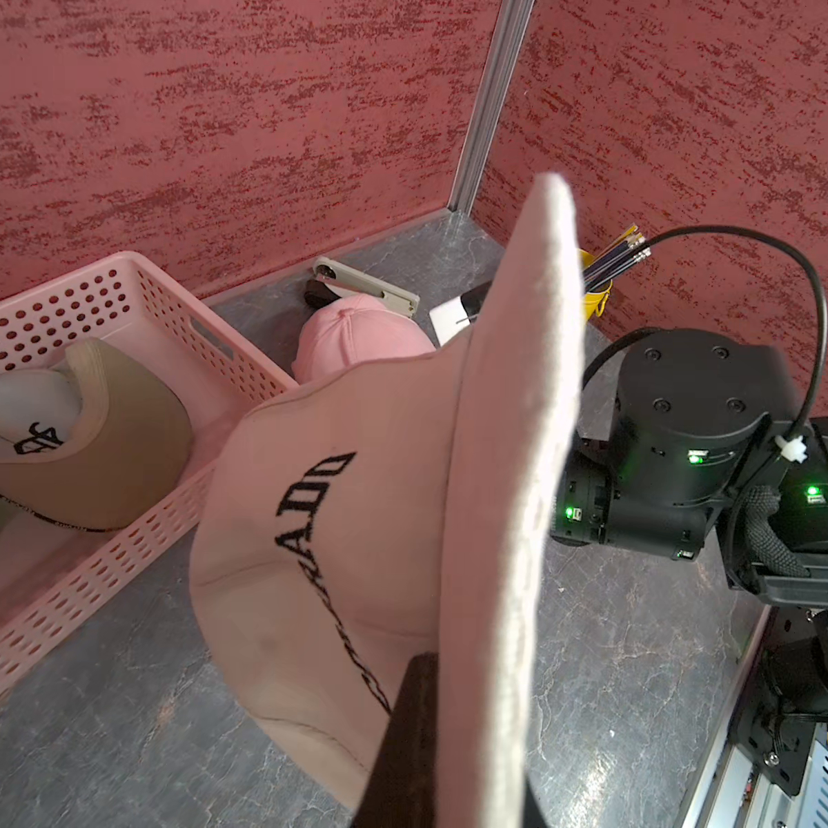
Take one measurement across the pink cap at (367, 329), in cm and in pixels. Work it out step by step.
Real size ≈ 12.4 cm
Edges: (299, 346), (411, 319)
Size in the image = √((411 - 299)² + (346 - 319)²) = 115 px
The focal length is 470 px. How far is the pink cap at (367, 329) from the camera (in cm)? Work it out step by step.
Depth = focal length × real size / size in the image = 470 × 12.4 / 115 = 50.7 cm
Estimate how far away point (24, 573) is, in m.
0.382
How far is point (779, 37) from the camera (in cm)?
51.4
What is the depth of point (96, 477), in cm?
39.9
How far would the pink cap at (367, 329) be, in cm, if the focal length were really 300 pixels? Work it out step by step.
Depth = focal length × real size / size in the image = 300 × 12.4 / 115 = 32.3 cm
